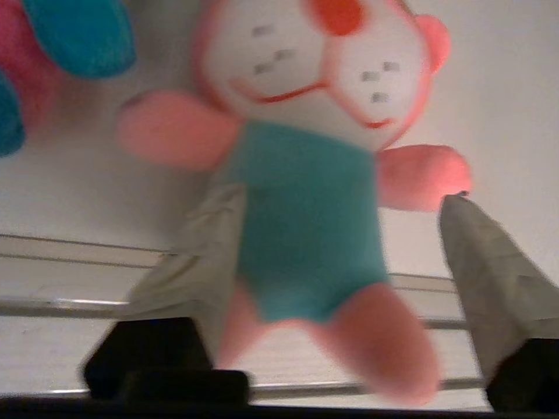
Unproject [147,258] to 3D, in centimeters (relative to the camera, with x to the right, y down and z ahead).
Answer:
(-7.2, 2.7, 21.4)

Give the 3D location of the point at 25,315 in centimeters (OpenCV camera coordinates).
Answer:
(-12.7, 5.3, 19.8)

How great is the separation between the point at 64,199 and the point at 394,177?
0.555 feet

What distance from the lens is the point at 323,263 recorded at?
16.6cm

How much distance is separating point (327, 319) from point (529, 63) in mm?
319

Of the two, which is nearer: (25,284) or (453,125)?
(25,284)

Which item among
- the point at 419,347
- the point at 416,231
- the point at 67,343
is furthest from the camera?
the point at 416,231

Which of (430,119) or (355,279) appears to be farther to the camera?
(430,119)

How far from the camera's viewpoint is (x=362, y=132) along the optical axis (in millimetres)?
180

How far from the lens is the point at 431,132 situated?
0.28 metres

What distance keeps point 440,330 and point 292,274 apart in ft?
0.58

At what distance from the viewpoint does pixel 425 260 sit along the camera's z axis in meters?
0.27

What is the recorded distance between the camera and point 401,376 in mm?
148

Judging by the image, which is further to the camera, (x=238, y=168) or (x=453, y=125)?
(x=453, y=125)

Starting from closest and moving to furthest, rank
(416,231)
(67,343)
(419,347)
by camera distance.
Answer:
1. (419,347)
2. (67,343)
3. (416,231)

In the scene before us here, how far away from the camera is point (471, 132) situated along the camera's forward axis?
298mm

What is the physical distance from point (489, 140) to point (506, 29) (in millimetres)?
106

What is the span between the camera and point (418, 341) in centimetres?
15.6

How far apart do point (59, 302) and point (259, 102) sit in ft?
0.47

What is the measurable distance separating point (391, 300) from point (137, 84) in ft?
0.56

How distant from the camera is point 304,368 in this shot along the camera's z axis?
242mm

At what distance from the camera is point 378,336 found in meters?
0.16

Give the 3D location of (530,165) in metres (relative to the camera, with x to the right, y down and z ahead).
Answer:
(0.222, -0.039, 0.319)
